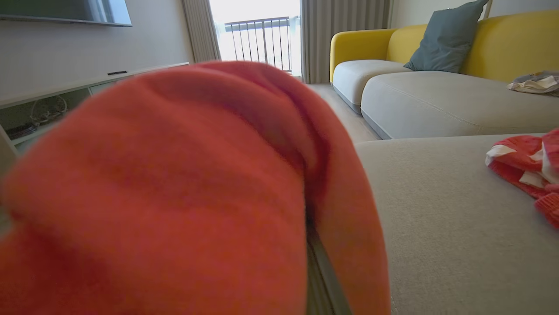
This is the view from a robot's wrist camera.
Next: depth of the spot at pixel (153, 20) minus depth of the yellow sofa at (502, 43). I need it in meters.
Answer:
Depth difference is 1.06 m.
Next: depth of the spot at pixel (346, 87) minus depth of the blue pillow at (445, 40). I need it in meters.
Answer:
Depth difference is 0.60 m.
Next: depth of the spot at pixel (151, 61) minus depth of the low cabinet at (66, 96). I need it in meters.
Answer:
Depth difference is 0.87 m.
Would the spot at pixel (398, 241) be farther from the viewpoint than the spot at pixel (381, 89)? True or false?
Answer:
false
Which one is closer to the lens, the spot at pixel (151, 59) or the spot at pixel (514, 233), in this image?
Answer:
The spot at pixel (514, 233).
Based on this photo, what's the distance between the spot at pixel (398, 241) and the yellow sofa at (502, 43)? I need it in meters.
Answer:
Approximately 1.39 m.
